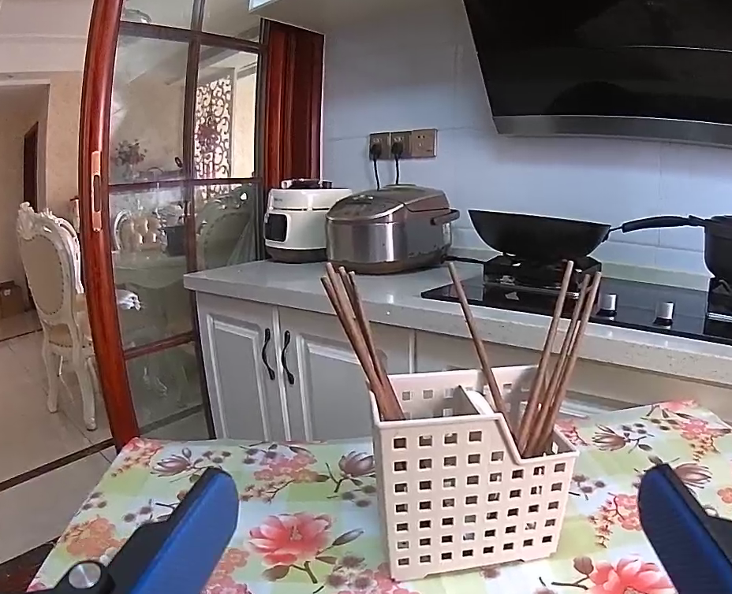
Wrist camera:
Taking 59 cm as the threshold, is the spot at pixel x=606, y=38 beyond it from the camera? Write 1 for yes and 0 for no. 1
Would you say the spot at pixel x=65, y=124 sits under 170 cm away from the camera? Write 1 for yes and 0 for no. 0
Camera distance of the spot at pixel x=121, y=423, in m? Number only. 1.327
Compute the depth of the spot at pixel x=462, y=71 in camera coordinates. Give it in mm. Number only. 1343
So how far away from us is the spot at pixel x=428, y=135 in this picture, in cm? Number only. 144.9
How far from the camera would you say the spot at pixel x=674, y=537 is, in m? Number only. 0.074
